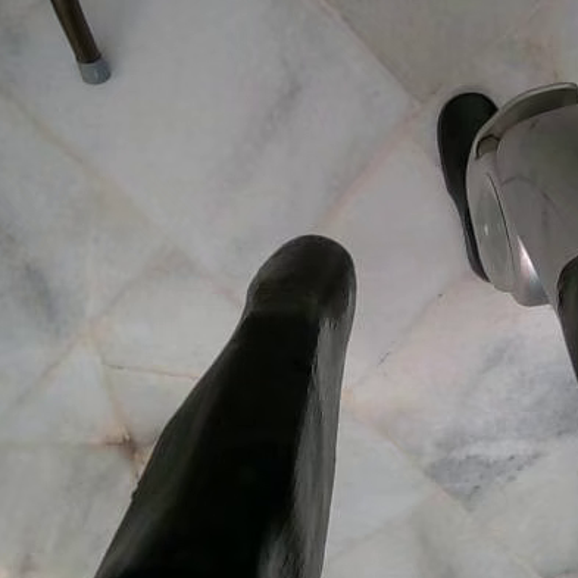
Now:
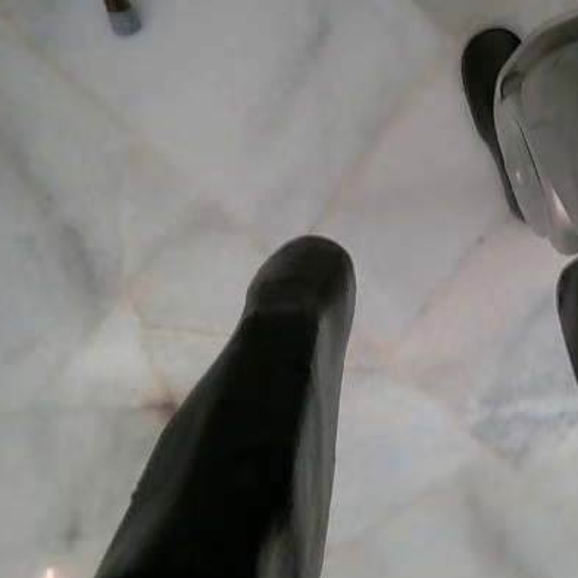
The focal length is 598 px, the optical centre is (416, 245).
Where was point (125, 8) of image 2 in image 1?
[94, 56]
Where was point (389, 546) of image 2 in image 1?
out of view
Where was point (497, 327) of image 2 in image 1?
[454, 375]
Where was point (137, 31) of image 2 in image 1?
[106, 79]
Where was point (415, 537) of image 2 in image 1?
[368, 570]
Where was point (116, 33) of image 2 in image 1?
[85, 79]
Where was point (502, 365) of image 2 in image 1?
[457, 411]
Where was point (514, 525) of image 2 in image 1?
[463, 560]
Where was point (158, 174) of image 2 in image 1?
[124, 219]
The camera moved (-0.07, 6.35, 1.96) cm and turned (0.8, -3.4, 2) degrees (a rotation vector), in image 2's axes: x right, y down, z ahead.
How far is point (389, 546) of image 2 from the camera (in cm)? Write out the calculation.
Same point in image 1: out of view, so can't triangulate
Depth by eye ≈ 70.4 cm
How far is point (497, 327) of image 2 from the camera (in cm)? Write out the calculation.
Same point in image 1: (454, 375)
Lens distortion: small
With the camera's turn undone = (454, 375) rotated by (-0.8, 3.4, -2) degrees = (495, 383)
Shift in y = 383 - 327 = 56 px
Pixels from centre = 383 - 245 = 138 px
Depth = (focal length · move down - pixels from centre · move ahead) / shift = (598 · 6.35 - 138 · 1.96) / 56 = (3797.3 - 270.48) / 56 = 3526.82 / 56 = 63.0 cm
